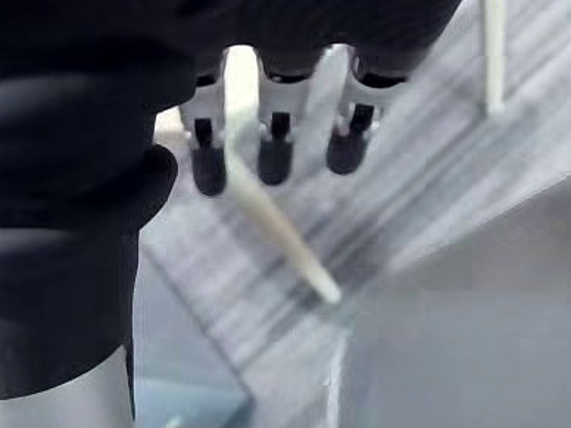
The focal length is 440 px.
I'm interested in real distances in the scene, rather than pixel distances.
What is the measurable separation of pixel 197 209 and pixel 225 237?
0.282 ft

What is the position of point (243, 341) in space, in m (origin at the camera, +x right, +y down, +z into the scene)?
(-0.065, 0.195, 0.667)

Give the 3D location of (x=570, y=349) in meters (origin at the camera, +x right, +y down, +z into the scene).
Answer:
(0.052, 0.025, 0.082)

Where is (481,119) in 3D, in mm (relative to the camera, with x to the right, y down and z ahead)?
(272, -130, 638)

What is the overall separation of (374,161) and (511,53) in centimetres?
23.7

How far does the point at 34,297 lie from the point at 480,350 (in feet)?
0.264

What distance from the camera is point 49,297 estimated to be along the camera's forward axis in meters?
0.053

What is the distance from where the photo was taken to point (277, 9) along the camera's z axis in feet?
0.246

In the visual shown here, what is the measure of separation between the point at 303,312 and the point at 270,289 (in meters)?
0.068

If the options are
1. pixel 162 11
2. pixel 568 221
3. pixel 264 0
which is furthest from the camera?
pixel 568 221

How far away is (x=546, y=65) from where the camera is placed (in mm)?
628

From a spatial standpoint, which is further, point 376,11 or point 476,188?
point 476,188

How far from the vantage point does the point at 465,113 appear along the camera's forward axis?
651 millimetres

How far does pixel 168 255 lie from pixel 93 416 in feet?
2.428

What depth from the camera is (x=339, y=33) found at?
8.6 centimetres

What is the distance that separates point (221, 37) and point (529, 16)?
2.416 feet

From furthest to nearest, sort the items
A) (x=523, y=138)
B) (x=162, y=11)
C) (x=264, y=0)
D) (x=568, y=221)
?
1. (x=523, y=138)
2. (x=568, y=221)
3. (x=264, y=0)
4. (x=162, y=11)

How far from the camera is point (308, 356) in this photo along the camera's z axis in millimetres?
618

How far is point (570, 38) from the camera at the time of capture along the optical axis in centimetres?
62.7

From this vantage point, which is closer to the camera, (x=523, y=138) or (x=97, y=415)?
(x=97, y=415)

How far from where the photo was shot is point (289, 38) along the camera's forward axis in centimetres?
8.4

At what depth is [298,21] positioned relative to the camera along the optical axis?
0.259 feet

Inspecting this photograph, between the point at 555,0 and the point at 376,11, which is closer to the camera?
the point at 376,11
